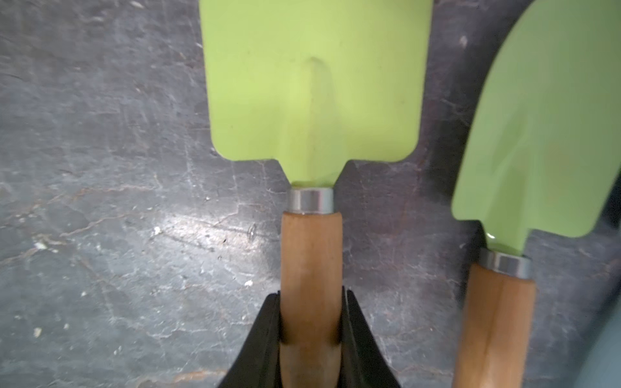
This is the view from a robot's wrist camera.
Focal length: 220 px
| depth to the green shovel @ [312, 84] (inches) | 3.1 |
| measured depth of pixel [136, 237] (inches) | 4.4 |
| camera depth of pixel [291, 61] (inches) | 3.1 |
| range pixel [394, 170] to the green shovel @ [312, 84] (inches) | 2.0 |
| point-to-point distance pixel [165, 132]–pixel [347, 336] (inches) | 4.2 |
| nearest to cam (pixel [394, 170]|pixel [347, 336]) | pixel [347, 336] |
